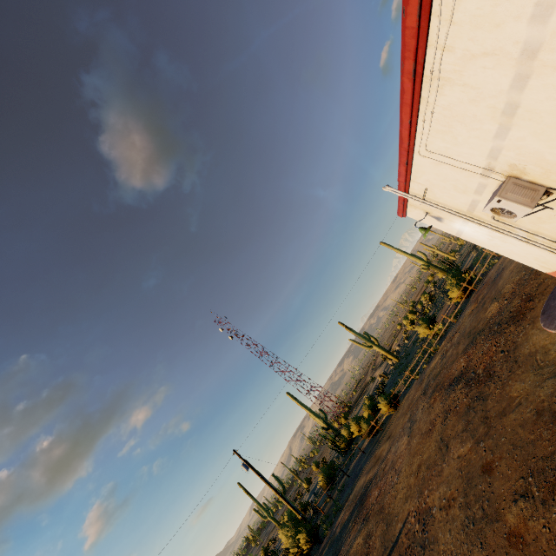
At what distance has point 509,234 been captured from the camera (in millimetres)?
6277

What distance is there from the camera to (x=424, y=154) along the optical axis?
17.1ft

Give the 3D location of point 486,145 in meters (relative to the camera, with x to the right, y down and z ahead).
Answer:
(3.11, -1.97, 4.14)

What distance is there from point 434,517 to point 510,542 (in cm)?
323

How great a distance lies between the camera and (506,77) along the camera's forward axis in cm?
300

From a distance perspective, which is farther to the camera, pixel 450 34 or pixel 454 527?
pixel 454 527

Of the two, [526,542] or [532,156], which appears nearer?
[532,156]

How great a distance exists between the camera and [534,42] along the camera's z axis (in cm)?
254

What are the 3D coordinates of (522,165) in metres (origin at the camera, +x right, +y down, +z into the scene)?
(3.65, -1.68, 4.15)

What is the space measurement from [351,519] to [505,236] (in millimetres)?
16515

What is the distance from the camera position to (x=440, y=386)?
13.5 metres

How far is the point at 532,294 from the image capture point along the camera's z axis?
9.95 m

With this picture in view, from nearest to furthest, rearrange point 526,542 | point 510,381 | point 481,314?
point 526,542 < point 510,381 < point 481,314

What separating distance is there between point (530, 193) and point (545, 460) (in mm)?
5014

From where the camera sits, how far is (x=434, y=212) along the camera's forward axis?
769 centimetres

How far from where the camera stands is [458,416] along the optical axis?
9812 millimetres

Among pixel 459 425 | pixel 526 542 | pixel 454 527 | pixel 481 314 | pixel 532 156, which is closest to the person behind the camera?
pixel 532 156

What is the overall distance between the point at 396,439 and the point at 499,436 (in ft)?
34.5

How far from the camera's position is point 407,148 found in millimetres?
5133

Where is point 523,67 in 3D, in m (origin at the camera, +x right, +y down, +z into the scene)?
(2.47, -2.12, 2.80)

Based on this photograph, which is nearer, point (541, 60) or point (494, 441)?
point (541, 60)

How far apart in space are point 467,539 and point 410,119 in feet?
28.0

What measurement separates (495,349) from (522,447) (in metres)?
4.90
